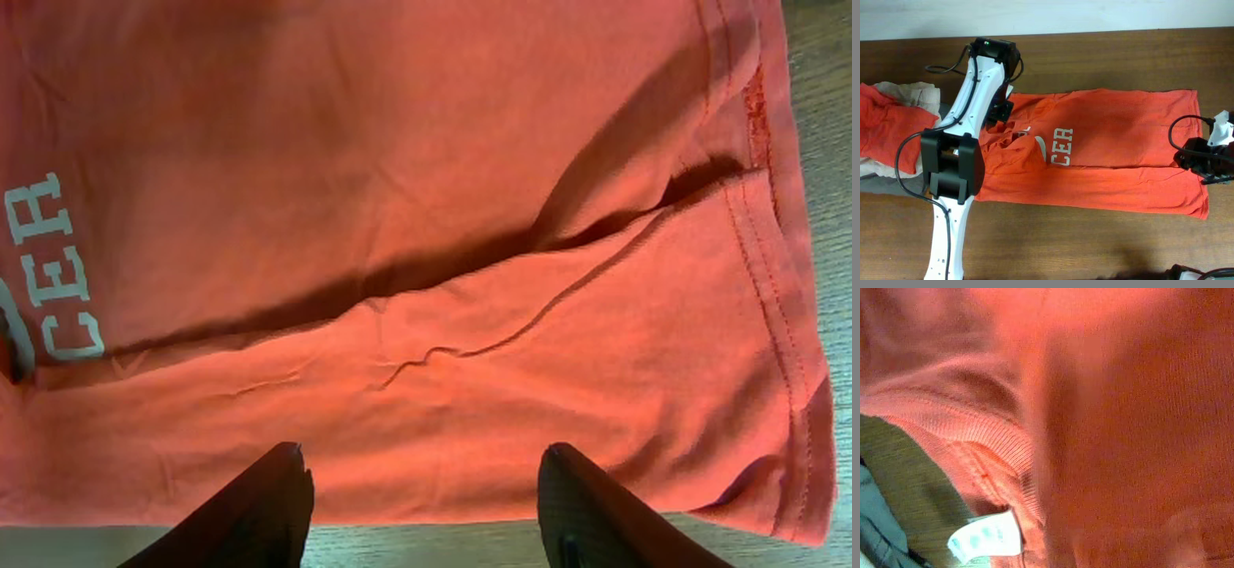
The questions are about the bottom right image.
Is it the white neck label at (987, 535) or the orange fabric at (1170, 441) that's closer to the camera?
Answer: The orange fabric.
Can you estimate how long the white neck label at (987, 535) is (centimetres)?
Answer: 3.9 centimeters.
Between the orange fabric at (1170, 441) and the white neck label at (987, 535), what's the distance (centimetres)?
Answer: 10.7 centimeters.
